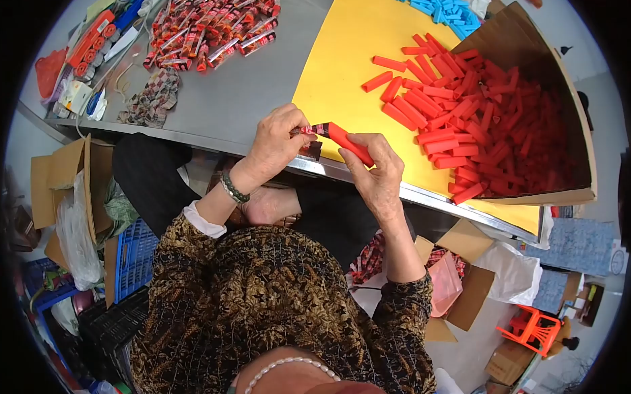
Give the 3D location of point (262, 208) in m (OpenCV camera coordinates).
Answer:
(-0.123, 0.026, 0.472)

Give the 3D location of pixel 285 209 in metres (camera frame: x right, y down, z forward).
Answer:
(-0.069, 0.028, 0.485)

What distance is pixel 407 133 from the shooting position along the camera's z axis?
0.402 m

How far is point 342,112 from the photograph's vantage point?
38.3 cm

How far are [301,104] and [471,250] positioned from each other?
0.897 metres

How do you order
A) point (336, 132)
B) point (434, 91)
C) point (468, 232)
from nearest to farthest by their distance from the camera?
point (336, 132)
point (434, 91)
point (468, 232)

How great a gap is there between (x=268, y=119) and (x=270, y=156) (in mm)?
49

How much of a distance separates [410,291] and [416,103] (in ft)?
1.240

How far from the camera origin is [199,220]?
263 mm

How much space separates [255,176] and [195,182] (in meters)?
0.794

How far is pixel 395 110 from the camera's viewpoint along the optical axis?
1.259 feet

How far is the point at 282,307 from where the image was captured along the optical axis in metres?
0.246

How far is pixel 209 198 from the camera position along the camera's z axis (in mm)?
269

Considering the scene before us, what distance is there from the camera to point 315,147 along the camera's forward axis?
0.375 meters

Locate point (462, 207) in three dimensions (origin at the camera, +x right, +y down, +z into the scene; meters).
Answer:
(0.355, 0.025, 0.412)

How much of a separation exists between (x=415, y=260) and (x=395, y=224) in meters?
0.087

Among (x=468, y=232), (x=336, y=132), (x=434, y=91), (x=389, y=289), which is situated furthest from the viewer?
(x=468, y=232)

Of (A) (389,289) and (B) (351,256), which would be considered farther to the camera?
(B) (351,256)

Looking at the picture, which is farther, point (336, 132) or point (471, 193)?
point (471, 193)

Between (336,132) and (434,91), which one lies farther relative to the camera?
(434,91)

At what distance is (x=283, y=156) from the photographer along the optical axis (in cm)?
26.9

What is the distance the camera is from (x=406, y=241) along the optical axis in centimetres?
29.8

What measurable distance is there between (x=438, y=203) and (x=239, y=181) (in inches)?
15.46
